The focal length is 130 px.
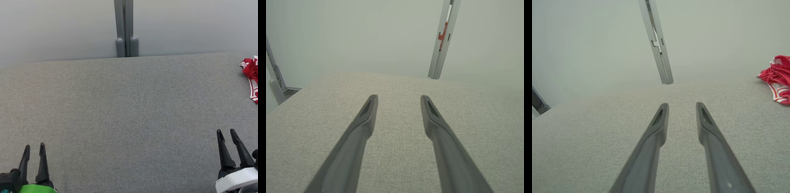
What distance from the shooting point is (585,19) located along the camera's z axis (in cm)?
73.9

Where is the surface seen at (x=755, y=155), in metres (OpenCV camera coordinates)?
(0.141, 0.089, 0.182)

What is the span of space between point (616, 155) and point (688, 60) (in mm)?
618

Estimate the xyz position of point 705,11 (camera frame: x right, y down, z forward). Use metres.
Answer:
(0.210, -0.404, 0.600)

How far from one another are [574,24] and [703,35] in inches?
27.51

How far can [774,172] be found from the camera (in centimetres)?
15.7

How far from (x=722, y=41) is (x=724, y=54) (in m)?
0.069

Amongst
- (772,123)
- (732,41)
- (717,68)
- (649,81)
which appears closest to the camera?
(772,123)

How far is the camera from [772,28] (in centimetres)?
56.7

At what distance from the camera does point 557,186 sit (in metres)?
0.244

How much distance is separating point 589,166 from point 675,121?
0.598 feet

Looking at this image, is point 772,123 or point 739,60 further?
point 739,60

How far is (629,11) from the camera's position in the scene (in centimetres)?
67.5

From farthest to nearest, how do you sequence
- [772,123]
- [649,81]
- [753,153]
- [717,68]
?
[649,81]
[717,68]
[772,123]
[753,153]

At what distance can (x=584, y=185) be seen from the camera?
0.752 ft

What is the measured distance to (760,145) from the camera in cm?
19.1

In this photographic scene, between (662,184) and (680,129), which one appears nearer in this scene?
(662,184)

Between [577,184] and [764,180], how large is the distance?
0.289 meters

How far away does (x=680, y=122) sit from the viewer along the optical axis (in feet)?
0.930

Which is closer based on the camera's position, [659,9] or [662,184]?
[662,184]

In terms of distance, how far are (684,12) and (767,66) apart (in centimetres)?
53.1

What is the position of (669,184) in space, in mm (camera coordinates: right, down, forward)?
(11, 127, 190)

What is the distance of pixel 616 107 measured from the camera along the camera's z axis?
42.5 cm
